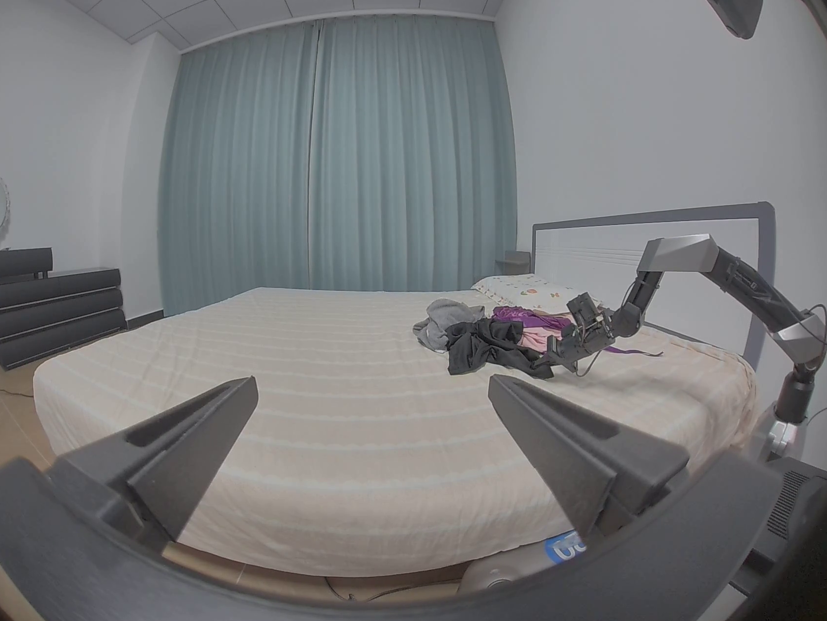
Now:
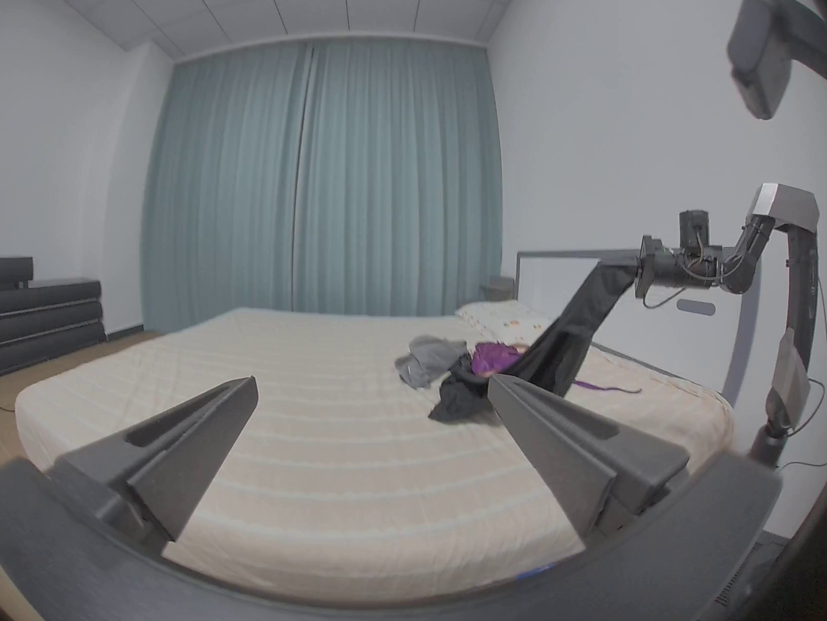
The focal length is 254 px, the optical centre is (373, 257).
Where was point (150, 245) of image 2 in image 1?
[167, 232]
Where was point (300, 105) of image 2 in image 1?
[309, 87]
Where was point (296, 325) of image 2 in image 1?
[314, 299]
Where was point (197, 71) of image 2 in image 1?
[205, 60]
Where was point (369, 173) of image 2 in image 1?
[381, 150]
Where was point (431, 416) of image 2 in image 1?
[451, 371]
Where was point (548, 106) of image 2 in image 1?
[558, 76]
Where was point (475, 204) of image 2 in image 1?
[489, 178]
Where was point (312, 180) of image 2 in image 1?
[325, 159]
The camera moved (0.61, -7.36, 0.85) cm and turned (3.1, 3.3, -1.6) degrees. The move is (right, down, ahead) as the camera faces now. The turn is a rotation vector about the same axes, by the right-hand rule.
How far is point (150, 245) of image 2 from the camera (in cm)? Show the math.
Match in image 1: (167, 232)
Lens distortion: too large to triangulate
Depth ≈ 195.6 cm
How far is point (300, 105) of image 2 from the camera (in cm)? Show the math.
Match in image 1: (309, 87)
Lens distortion: too large to triangulate
Depth ≈ 194.7 cm
